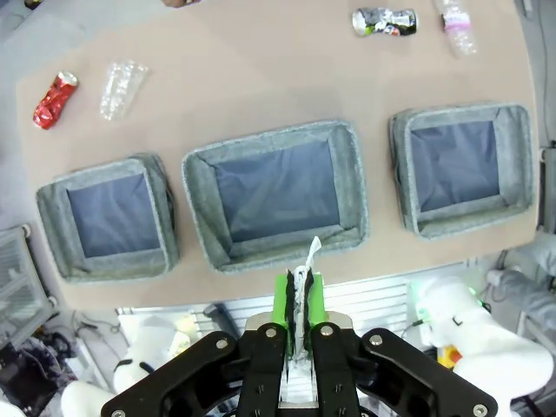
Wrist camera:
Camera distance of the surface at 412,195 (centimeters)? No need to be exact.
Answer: approximately 50 centimeters
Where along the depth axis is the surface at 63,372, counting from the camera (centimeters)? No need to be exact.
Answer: approximately 187 centimeters
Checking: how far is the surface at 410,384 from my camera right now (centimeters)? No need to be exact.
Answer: approximately 8 centimeters
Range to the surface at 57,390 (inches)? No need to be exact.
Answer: approximately 76 inches
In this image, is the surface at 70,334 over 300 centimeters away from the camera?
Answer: no
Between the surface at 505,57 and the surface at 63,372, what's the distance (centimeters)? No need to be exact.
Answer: approximately 309 centimeters
